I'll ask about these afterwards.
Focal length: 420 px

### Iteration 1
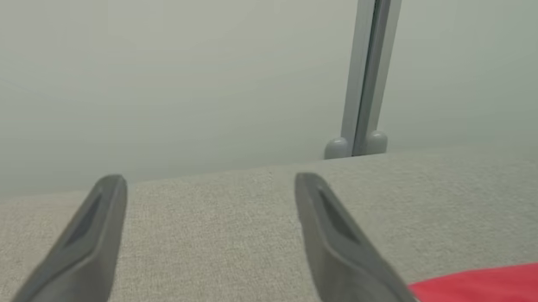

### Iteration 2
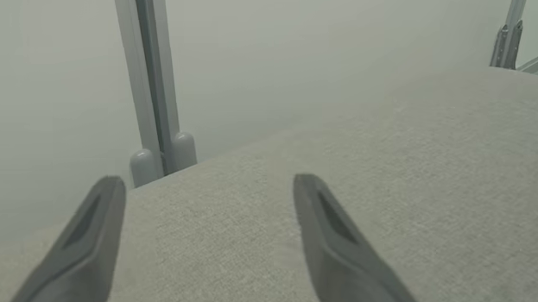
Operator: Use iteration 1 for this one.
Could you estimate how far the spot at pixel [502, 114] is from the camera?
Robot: 82 cm.
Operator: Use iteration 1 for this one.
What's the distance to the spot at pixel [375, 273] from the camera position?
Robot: 8 cm.
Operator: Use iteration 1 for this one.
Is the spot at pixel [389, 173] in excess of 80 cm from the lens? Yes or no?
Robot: No.
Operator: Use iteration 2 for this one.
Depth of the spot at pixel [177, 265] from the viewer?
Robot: 26 cm.
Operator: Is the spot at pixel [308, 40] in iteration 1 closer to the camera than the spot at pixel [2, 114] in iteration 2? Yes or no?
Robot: No.
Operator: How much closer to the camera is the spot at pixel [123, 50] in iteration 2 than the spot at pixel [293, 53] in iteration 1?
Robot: 9 cm.
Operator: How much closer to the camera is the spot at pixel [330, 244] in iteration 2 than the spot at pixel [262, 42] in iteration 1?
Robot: 53 cm.
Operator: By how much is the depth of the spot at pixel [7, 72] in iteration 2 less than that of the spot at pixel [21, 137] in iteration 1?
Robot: 9 cm.
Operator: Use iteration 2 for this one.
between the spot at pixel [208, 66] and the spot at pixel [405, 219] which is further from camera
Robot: The spot at pixel [208, 66].
